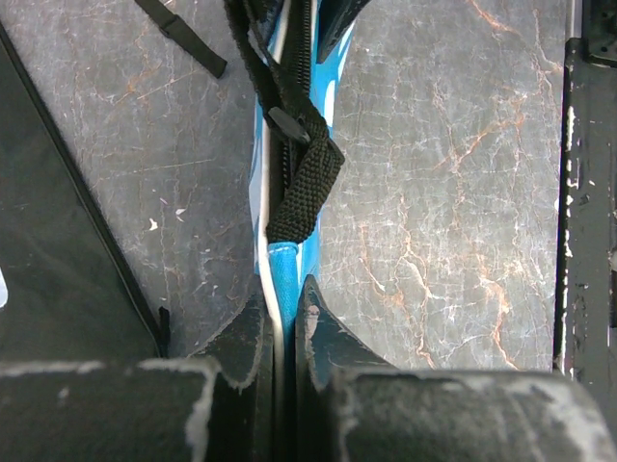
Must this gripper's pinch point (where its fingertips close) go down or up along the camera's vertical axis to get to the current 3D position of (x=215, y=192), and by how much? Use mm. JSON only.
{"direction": "up", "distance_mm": 53}

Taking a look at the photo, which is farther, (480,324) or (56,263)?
(480,324)

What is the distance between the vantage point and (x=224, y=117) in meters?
0.377

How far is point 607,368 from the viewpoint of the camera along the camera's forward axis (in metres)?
0.351

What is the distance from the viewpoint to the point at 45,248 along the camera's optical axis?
0.312m

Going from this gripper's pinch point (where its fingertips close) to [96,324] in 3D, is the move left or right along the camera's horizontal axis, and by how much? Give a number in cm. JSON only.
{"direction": "left", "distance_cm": 15.2}

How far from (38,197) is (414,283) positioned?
31.6 centimetres

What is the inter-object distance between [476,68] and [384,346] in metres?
0.279

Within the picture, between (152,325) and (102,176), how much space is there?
140 millimetres

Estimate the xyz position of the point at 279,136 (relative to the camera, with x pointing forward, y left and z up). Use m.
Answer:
(0.122, 0.009, 0.028)

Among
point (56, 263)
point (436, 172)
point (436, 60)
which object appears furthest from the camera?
point (436, 60)

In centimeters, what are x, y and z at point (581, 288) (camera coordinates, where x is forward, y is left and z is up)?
(36.6, -23.5, -5.0)

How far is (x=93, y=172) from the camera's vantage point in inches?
14.02

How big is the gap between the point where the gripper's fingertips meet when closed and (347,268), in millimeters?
210

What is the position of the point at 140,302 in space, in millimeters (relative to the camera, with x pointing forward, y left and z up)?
(320, 132, -56)

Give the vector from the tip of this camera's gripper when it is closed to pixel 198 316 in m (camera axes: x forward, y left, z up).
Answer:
(0.187, 0.083, -0.050)

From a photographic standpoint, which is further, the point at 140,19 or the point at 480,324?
the point at 140,19

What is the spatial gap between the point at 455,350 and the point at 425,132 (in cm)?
19.5

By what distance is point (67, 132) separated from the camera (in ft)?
1.190

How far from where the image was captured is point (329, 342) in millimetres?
87

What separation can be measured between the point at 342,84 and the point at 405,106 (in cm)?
6.2

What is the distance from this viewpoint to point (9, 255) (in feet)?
0.991

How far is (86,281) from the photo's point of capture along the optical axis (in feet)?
1.028

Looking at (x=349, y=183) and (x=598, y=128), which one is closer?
(x=349, y=183)

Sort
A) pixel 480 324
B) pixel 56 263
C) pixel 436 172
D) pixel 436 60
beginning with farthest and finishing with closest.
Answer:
pixel 436 60, pixel 436 172, pixel 480 324, pixel 56 263

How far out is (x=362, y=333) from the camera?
34.3 cm

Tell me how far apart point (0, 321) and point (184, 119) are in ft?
0.711
